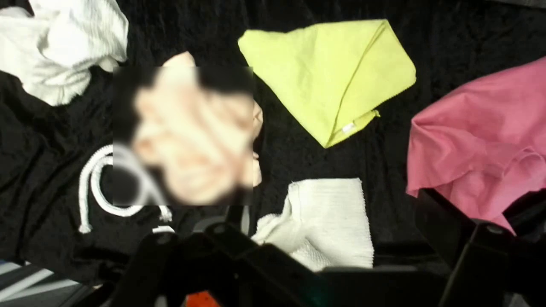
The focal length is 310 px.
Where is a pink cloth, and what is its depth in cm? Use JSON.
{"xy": [476, 154], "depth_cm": 33.4}
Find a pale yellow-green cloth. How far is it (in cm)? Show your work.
Position in the image: (334, 66)
Edge pixels: (280, 101), (372, 20)
Apparent span = √((372 − 280)² + (101 − 20)²) = 123 px
Real span ≈ 15.5 cm
Distance = focal length × real span ÷ apparent span = 310 × 15.5 ÷ 123 = 39.1 cm
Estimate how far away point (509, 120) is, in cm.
34.6
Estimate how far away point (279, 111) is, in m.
0.46
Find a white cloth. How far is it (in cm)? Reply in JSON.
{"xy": [63, 41], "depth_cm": 47.0}
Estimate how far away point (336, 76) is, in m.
0.41
